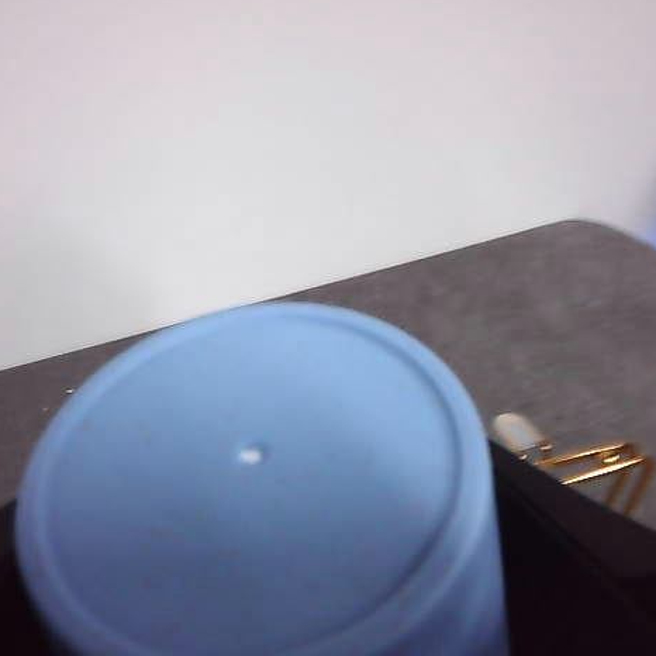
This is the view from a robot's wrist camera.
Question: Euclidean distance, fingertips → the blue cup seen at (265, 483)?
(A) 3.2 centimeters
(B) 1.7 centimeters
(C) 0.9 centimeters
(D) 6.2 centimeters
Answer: (D) 6.2 centimeters

